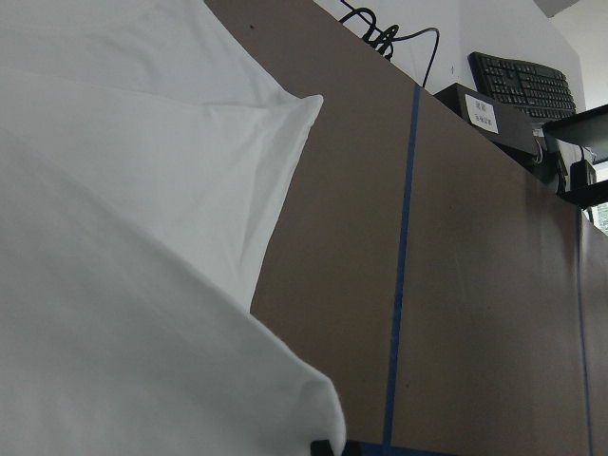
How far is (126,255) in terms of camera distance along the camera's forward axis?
10.55 inches

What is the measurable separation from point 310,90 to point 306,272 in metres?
0.175

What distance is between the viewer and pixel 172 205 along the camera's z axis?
304mm

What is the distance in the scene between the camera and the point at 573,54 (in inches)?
49.94

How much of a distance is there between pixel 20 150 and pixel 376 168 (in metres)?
0.309

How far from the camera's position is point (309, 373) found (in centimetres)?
22.1

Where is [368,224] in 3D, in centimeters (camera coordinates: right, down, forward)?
(6.1, -0.6, 42.4)

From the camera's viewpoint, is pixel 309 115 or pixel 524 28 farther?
pixel 524 28

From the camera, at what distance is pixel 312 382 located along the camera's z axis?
21.8 centimetres

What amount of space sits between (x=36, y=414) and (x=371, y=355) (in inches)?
10.05

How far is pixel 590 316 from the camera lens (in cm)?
69.2

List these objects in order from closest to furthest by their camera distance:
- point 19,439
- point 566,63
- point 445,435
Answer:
point 19,439 → point 445,435 → point 566,63

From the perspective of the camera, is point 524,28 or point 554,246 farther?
point 524,28

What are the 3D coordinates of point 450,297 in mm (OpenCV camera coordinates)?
(158, 73, 479)

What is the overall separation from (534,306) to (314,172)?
385 mm

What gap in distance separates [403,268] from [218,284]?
20.5 centimetres

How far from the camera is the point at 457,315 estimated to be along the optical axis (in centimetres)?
47.8

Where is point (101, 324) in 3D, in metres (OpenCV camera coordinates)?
(-0.118, 0.054, 0.256)

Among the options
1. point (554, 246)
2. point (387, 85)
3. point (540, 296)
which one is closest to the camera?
point (387, 85)

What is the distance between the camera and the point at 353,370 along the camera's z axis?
373 mm

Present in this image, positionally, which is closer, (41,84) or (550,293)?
(41,84)

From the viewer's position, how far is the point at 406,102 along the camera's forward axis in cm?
51.1

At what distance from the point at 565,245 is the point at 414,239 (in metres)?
0.375
